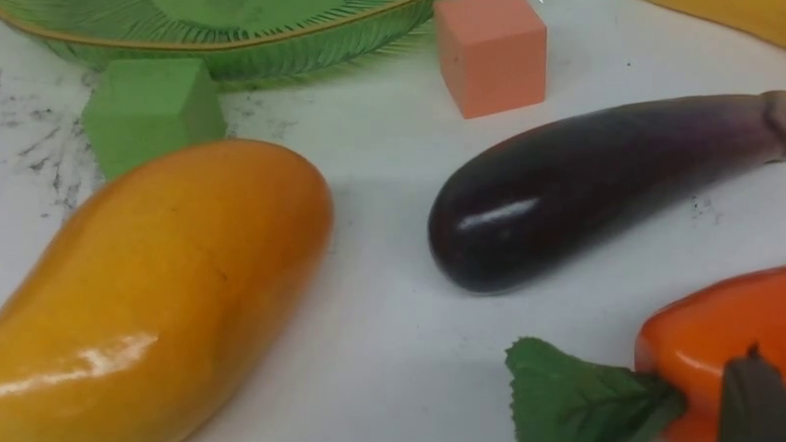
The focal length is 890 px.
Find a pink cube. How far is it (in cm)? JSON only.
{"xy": [491, 29], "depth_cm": 33.5}
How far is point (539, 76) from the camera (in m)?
0.352
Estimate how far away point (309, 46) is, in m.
0.350
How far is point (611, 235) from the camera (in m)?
0.287
